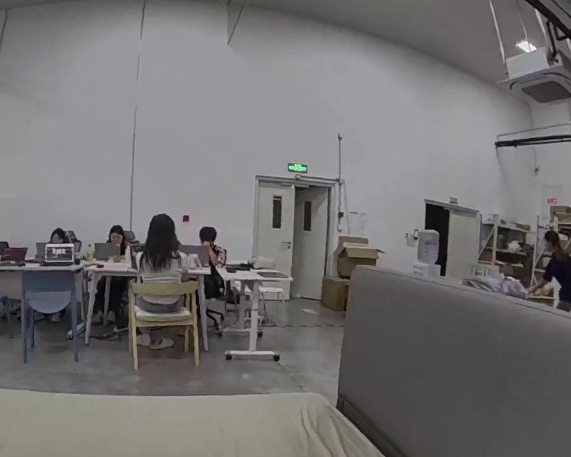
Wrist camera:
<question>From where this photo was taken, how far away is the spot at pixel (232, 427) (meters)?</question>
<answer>0.994 m</answer>
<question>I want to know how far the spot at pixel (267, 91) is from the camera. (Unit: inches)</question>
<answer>232.4 in</answer>
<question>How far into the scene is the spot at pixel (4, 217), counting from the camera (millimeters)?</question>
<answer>4750 mm</answer>
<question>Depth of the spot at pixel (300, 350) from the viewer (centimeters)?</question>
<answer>352.3 cm</answer>
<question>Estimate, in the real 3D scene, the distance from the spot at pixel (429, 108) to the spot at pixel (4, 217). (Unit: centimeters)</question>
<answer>797.0 cm</answer>
